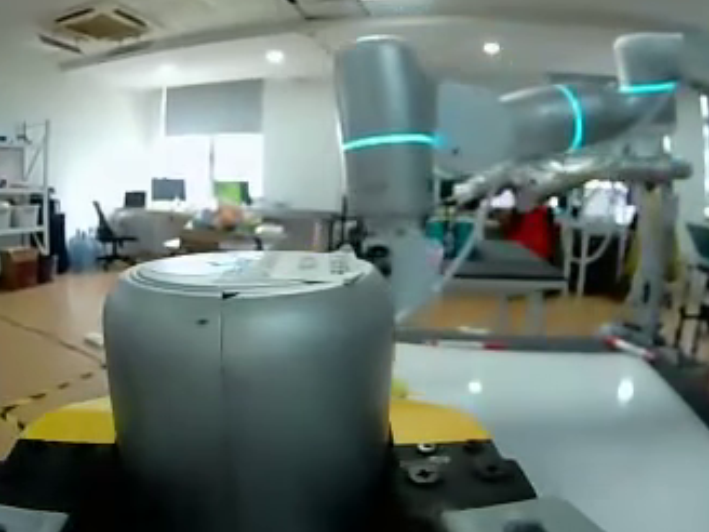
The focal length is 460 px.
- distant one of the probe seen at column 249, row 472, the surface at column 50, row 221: surface at column 50, row 221
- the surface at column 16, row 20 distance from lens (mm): 2855
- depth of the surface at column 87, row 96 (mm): 4605
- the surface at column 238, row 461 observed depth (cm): 6.7
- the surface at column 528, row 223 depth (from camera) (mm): 4254
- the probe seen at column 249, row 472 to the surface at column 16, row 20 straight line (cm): 465.2
